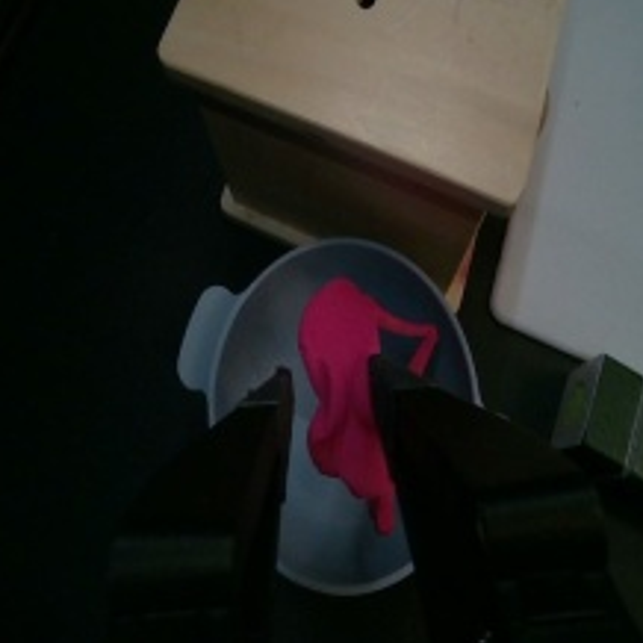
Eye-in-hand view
Query: I'd like to know which is nearer the camera: the blue-grey bowl at (x=252, y=328) or the point at (x=196, y=606).
Result: The point at (x=196, y=606)
Query: Compute the depth of the point at (x=464, y=261) in camera coordinates. Report lengths in mm. No need to be exact. Write numbers in words.
Result: Two hundred seventy-one millimetres
Query: Quick check: how far is the blue-grey bowl at (x=252, y=328) from the point at (x=511, y=272) (mm)? No need to be exact. Write numbers in words.
Result: One hundred fifty-two millimetres
Query: Range to the point at (x=128, y=134) (mm)? No need to be exact. Write numbers in words.
Result: Three hundred four millimetres
